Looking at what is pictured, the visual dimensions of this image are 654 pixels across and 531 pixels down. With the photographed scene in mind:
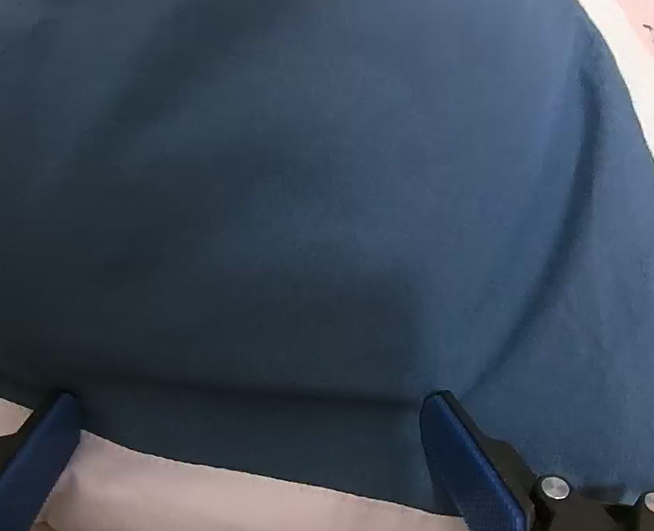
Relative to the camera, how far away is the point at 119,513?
0.286 feet

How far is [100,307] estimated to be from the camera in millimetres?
98

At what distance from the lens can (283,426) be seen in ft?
0.344

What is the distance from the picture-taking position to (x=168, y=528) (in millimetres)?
89

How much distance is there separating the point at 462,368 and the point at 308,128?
0.261 ft

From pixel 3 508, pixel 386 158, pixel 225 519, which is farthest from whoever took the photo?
pixel 386 158

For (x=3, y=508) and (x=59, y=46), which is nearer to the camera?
(x=3, y=508)

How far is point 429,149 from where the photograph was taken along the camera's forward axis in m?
0.117

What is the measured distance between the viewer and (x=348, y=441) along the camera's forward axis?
107 millimetres

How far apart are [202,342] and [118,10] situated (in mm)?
104

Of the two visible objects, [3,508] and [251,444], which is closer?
[3,508]

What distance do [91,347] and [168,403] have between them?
0.026 meters

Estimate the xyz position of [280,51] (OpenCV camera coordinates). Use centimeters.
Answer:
(-1.1, -6.0, 10.8)

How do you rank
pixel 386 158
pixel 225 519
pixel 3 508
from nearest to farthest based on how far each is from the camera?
1. pixel 3 508
2. pixel 225 519
3. pixel 386 158

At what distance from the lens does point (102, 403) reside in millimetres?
98

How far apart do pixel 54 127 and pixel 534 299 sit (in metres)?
0.154

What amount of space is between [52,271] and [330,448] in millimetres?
89

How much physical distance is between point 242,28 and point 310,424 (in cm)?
11.2

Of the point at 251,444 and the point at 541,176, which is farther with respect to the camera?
the point at 541,176

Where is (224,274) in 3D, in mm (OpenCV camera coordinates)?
(-26, 2, 103)

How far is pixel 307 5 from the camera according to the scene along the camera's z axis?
0.361 ft

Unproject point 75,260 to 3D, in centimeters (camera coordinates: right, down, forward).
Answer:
(-6.6, -0.2, 9.7)

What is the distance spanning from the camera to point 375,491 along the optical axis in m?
0.103
